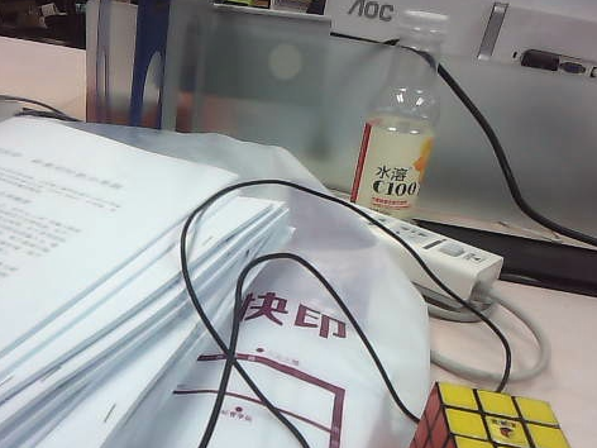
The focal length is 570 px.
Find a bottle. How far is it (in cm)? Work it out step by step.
Location: (399, 127)
Opposite edges: (375, 105), (435, 120)
Size in pixels = √((435 − 375)² + (120 − 105)²) = 62 px
Actual size ≈ 5.6 cm
Distance = focal length × actual size ÷ size in pixels = 570 × 5.6 ÷ 62 = 51.5 cm
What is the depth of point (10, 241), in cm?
30.6
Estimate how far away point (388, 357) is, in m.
0.360
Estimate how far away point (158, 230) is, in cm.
33.5
